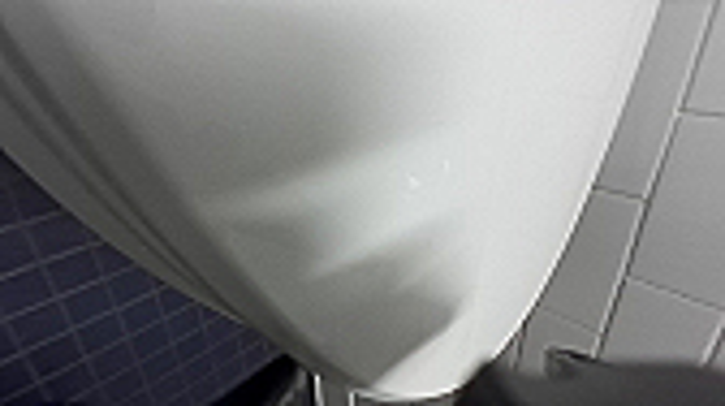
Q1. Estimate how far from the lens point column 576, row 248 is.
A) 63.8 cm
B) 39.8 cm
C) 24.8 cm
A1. B

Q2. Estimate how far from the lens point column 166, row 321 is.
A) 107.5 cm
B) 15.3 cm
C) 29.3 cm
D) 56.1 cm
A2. D

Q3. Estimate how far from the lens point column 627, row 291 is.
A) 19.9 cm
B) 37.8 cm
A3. B

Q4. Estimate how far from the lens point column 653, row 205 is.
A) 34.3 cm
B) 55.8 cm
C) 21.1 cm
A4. A

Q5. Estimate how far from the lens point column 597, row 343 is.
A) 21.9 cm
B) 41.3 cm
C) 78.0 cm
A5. B

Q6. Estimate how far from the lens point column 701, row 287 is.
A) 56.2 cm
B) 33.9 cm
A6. B

